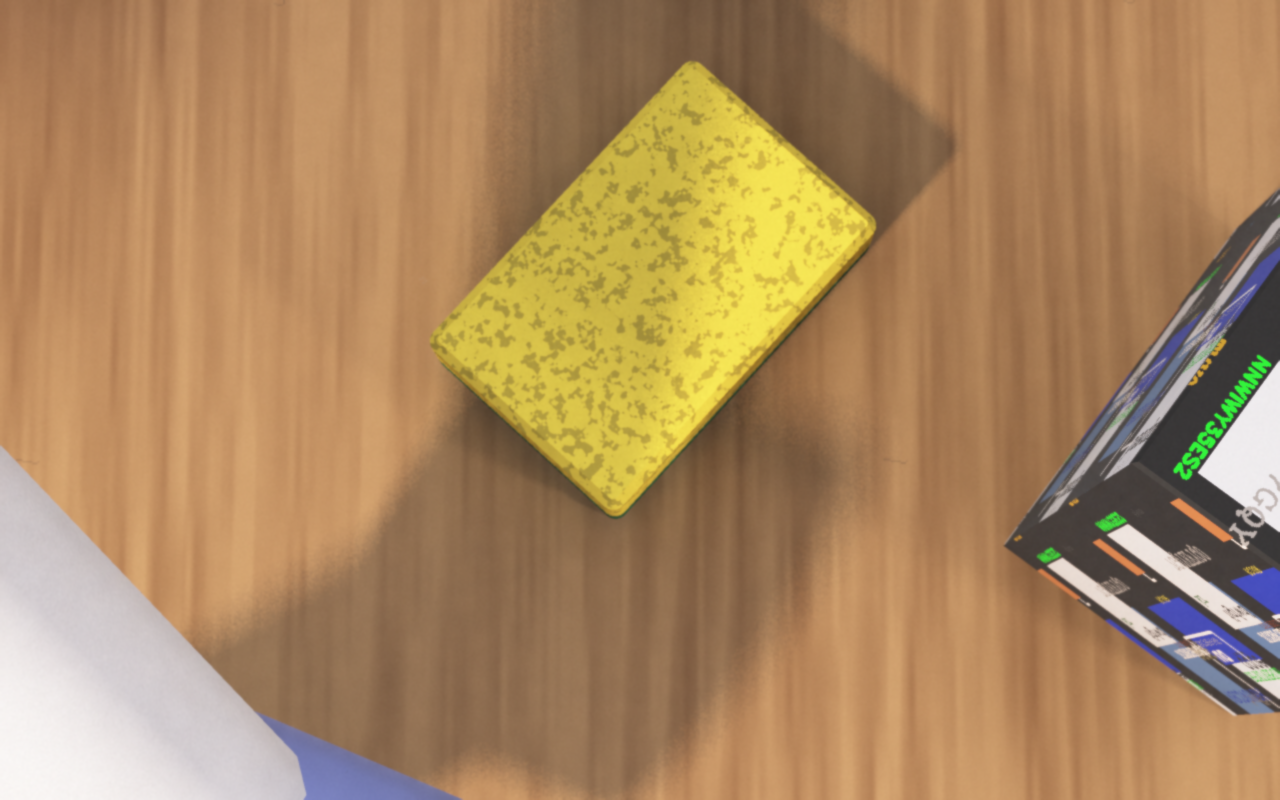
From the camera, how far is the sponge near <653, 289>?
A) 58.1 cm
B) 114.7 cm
A
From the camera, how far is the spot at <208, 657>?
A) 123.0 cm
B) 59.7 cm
B
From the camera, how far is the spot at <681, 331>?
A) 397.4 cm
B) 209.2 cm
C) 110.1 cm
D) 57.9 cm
D
